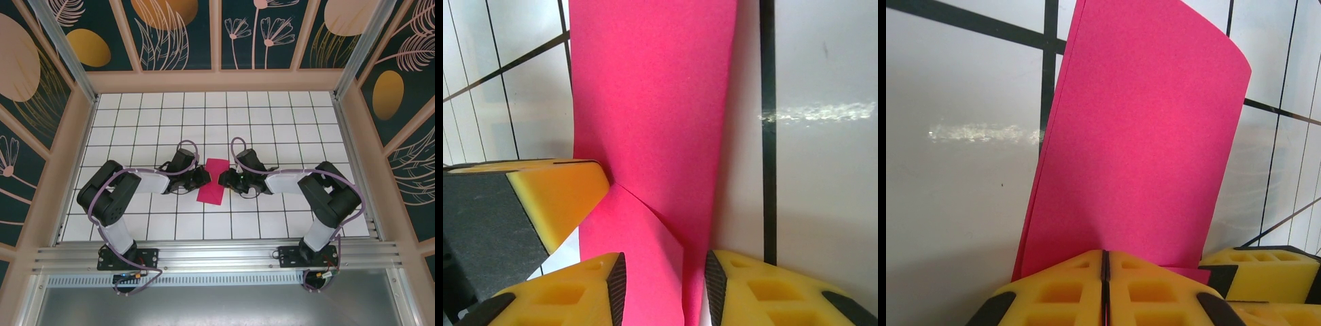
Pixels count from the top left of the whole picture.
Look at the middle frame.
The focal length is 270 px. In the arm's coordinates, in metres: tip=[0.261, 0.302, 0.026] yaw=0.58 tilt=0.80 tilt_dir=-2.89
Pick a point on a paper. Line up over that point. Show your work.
Paper: at (653, 102)
Where the gripper would land: (687, 251)
Error right in the picture ≈ -0.015 m
Error up in the picture ≈ 0.055 m
Picture right, in the arm's axes = (cos(yaw), sin(yaw)) = (cos(0.58), sin(0.58)) = (0.836, 0.548)
Picture up, in the arm's axes = (-sin(yaw), cos(yaw)) = (-0.548, 0.836)
Move = error right × picture right + error up × picture up = -0.015 × (0.836, 0.548) + 0.055 × (-0.548, 0.836) = (-0.043, 0.038) m
Goal = tip + move = (0.261, 0.302) + (-0.043, 0.038) = (0.218, 0.340) m
Distance to move = √((-0.043)² + 0.038²) = 0.057 m
Lined up before the move (within 0.02 m)? 0.057 ≥ 0.02, so no
